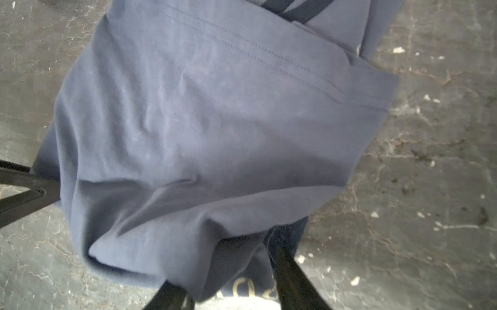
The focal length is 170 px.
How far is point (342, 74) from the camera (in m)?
0.126
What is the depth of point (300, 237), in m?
0.129
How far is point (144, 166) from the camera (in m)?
0.144
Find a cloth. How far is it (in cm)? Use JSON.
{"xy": [220, 114], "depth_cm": 13.6}
